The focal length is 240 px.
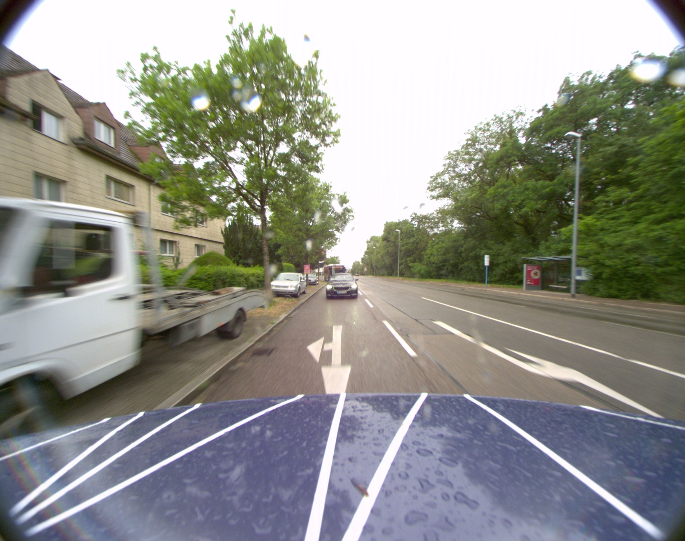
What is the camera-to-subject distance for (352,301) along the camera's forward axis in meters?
12.3

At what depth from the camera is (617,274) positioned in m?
14.2

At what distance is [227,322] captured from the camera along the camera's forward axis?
16.1ft

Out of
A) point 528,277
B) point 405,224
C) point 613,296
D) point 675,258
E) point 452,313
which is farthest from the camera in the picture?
point 405,224

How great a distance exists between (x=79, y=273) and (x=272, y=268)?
2552cm

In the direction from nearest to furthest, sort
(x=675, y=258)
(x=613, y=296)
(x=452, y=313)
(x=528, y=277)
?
(x=452, y=313)
(x=675, y=258)
(x=613, y=296)
(x=528, y=277)

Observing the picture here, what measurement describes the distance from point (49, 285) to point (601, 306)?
16.6 metres

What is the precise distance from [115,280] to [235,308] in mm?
2741

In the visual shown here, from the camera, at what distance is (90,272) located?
2.60m

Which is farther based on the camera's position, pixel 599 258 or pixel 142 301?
pixel 599 258

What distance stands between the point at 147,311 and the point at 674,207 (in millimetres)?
22600

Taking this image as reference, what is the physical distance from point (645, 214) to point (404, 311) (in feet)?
52.6

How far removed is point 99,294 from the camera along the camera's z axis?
2.38 metres

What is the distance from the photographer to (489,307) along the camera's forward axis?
9751mm

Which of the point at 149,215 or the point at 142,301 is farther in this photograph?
the point at 149,215

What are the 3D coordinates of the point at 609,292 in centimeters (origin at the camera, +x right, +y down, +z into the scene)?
(1650, 122, 1492)

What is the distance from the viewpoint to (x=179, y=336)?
3438mm

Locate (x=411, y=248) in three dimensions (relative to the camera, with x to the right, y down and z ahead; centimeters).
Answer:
(1459, -539, 5223)

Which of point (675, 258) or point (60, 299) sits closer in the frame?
point (60, 299)

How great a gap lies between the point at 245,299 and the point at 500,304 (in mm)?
10374

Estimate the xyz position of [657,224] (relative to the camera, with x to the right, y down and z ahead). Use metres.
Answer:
(16.57, -2.59, 12.69)

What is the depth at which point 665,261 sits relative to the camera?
12.3 metres

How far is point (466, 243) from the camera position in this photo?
29.8 m
